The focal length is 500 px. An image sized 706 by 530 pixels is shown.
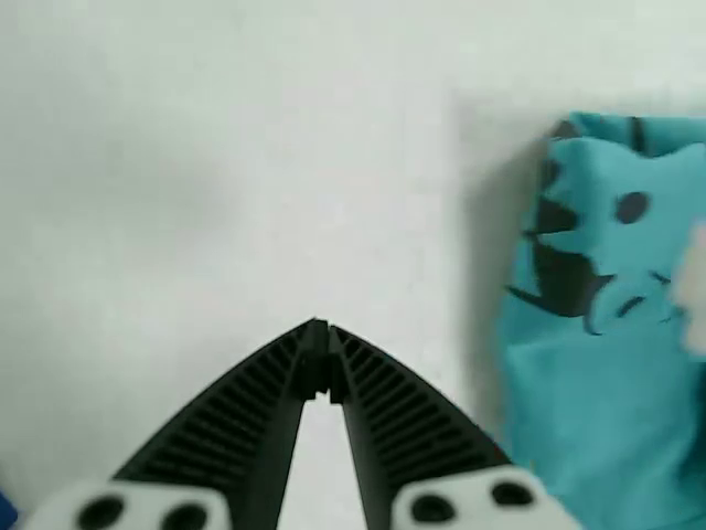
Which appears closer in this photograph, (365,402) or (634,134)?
(365,402)

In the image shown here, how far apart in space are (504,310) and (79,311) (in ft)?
0.506

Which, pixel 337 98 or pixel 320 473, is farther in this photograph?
pixel 320 473

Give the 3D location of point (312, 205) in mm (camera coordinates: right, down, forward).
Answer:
(-14, -21, 175)

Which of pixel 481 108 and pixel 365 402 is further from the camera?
pixel 481 108

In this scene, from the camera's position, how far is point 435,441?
88 mm

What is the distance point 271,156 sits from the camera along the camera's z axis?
171 millimetres

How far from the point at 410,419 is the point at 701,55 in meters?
0.157

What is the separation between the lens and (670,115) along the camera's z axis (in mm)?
166

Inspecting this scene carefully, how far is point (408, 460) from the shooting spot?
3.27 inches

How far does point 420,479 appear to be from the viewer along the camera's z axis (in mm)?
81

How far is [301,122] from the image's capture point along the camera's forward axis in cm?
16.8

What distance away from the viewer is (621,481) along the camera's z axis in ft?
0.623

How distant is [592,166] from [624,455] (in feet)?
0.379

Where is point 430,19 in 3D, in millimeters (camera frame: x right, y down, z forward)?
(25, -79, 161)

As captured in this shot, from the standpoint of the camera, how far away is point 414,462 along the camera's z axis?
3.27 inches

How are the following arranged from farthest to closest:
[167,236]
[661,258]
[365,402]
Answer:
[167,236] → [661,258] → [365,402]

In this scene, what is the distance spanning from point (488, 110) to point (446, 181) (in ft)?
0.087

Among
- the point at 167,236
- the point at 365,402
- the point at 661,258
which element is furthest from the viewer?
the point at 167,236

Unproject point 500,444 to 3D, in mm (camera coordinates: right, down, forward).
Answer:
(58, 71, 197)

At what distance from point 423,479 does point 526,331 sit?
10.0cm

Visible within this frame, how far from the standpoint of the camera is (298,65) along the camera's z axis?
0.540 ft

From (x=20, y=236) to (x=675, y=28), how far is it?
0.233 metres
